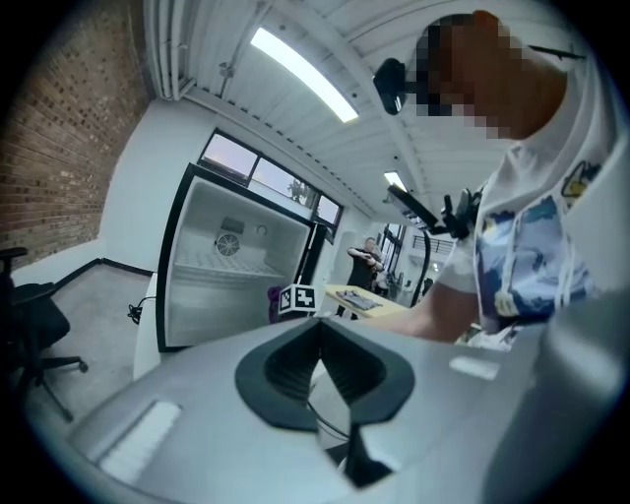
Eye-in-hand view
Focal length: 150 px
<question>Quick one: depth of the point at (260, 123)?</question>
<answer>About 6.0 feet.</answer>
<question>Quick one: depth of the point at (331, 204)?</question>
<answer>About 11.7 feet.</answer>
<question>Quick one: depth of the point at (281, 211)?</question>
<answer>About 1.2 feet.</answer>
<question>Quick one: depth of the point at (367, 154)?</question>
<answer>About 6.4 feet.</answer>
<question>Quick one: depth of the point at (368, 167)?</question>
<answer>About 7.5 feet.</answer>
